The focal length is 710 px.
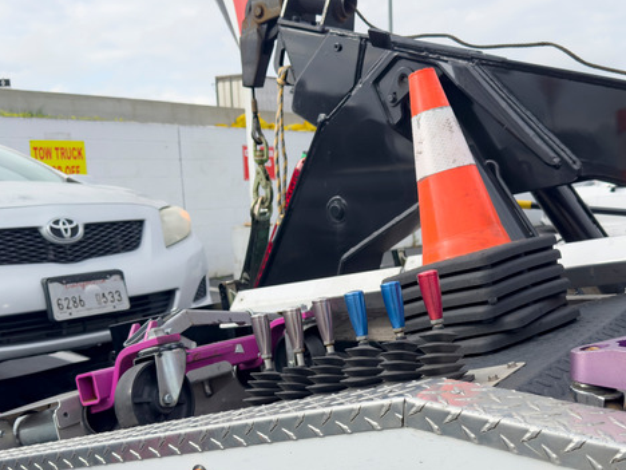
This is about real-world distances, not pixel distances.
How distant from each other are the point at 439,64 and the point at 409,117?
0.69ft

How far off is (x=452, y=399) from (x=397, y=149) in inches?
64.5

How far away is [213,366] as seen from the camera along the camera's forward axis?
1953 millimetres

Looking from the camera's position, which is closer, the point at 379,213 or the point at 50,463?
the point at 50,463

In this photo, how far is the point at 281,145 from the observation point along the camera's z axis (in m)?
2.99

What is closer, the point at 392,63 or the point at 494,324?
the point at 494,324

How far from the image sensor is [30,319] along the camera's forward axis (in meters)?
2.92

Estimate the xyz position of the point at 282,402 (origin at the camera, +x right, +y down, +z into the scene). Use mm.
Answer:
(-62, 349, 1485)

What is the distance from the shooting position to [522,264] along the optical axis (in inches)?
73.0

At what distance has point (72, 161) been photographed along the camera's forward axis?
10626 millimetres

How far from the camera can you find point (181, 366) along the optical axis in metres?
1.83

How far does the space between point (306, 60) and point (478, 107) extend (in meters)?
0.77

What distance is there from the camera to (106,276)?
313 centimetres

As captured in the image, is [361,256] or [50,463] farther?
[361,256]

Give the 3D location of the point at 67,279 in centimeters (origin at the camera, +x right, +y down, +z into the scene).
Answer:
(-101, 18, 302)

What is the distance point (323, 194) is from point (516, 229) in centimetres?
90

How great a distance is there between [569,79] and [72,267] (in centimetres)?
212

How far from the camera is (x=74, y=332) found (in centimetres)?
301

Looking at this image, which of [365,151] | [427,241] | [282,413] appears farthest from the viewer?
[365,151]

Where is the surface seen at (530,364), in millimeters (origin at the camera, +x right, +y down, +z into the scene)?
(493, 294, 1577)

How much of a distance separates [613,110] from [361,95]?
2.90ft

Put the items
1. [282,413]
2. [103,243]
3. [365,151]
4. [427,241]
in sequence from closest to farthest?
[282,413] < [427,241] < [365,151] < [103,243]

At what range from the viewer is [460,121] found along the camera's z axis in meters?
2.50
